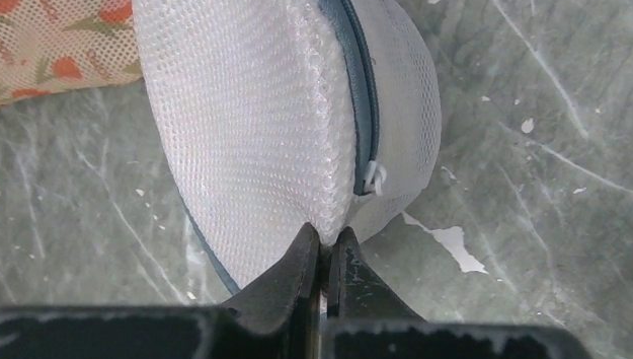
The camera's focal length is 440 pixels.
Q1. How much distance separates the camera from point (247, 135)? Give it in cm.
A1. 17.1 cm

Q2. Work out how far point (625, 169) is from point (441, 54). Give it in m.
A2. 0.123 m

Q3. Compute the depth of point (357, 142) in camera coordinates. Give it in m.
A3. 0.119 m

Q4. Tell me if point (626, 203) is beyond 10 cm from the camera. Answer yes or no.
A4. yes

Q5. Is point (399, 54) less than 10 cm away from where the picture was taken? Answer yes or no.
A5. no

